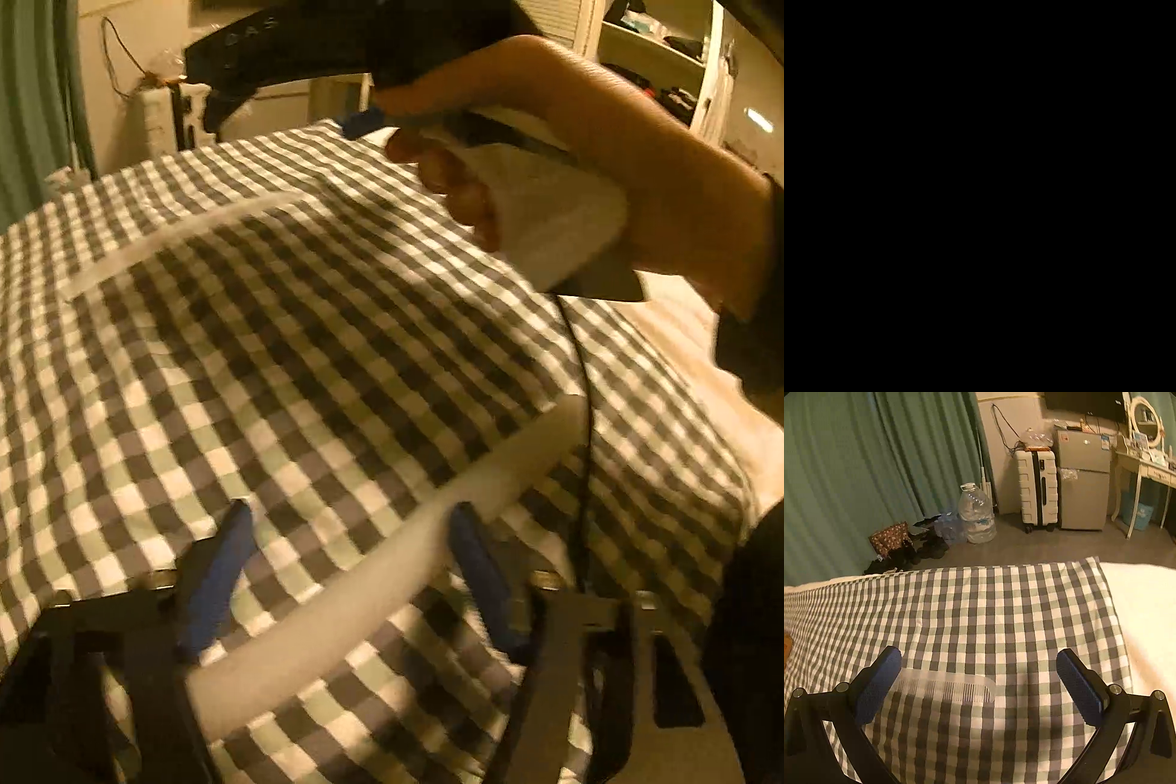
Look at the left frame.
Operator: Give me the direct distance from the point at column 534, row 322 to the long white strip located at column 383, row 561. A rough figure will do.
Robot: ~5 in
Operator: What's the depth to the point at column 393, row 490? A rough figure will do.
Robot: ~5 in
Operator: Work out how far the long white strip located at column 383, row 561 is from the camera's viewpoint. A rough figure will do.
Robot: ~4 in
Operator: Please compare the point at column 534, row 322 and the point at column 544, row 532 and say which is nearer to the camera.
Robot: the point at column 544, row 532
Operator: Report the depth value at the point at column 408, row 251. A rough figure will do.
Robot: ~8 in
